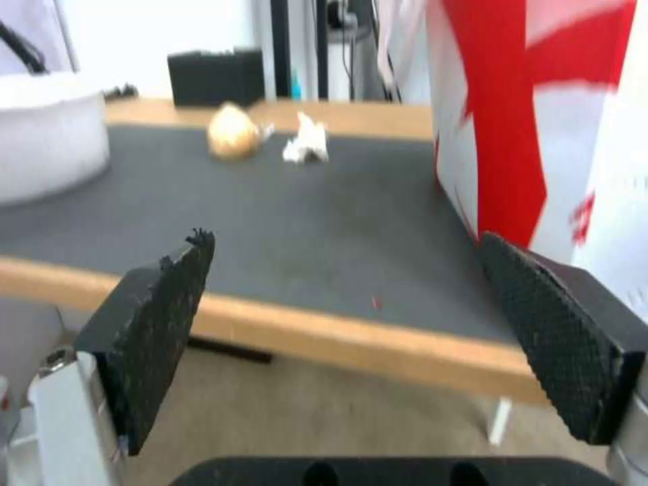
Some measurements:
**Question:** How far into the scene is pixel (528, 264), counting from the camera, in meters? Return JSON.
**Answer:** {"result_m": 0.100}

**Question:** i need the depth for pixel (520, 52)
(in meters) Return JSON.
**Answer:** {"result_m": 0.199}

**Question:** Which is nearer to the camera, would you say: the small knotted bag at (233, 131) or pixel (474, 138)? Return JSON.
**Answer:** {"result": "pixel (474, 138)"}

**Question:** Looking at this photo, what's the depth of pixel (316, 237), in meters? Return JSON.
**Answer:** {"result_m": 0.350}

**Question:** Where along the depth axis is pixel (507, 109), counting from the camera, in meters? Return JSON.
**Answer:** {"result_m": 0.218}

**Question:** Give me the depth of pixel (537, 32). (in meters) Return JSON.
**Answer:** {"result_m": 0.186}

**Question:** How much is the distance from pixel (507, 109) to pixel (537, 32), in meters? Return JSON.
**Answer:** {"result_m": 0.039}

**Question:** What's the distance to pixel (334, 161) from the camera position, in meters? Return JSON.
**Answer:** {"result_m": 0.515}

